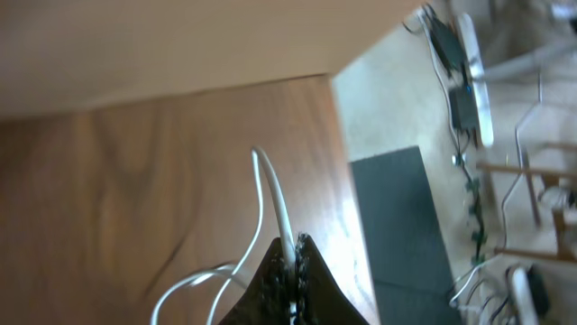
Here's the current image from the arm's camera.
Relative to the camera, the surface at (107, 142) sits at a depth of 30 centimetres.
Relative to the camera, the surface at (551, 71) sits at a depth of 150 centimetres.
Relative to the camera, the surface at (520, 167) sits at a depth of 142 centimetres.
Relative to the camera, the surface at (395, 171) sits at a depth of 132 centimetres.
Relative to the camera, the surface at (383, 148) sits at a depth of 132 centimetres.
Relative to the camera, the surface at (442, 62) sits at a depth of 144 centimetres.
